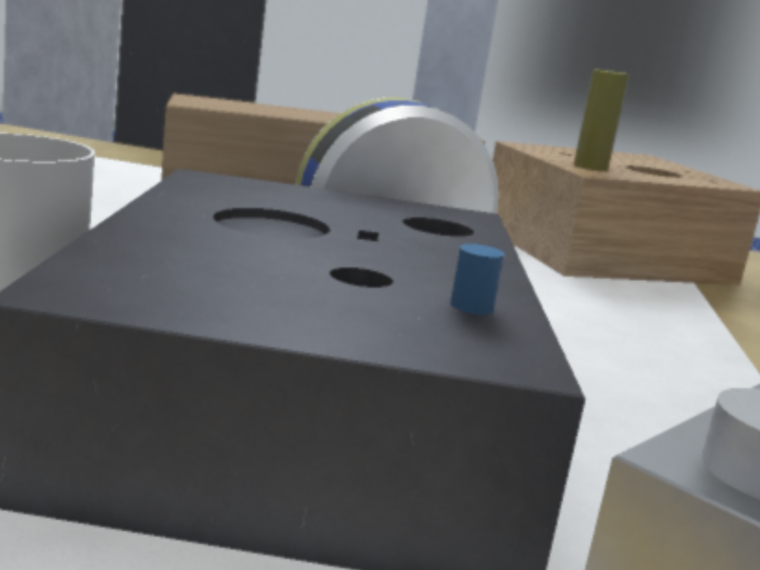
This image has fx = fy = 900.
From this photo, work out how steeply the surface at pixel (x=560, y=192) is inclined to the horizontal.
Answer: approx. 90°
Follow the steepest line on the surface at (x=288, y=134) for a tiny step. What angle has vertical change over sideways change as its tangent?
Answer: approx. 90°
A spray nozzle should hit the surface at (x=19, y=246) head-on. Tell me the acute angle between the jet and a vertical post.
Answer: approx. 89°
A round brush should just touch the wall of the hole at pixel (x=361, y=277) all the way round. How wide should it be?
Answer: approx. 1.8 centimeters
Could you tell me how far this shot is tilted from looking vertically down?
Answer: approx. 73°
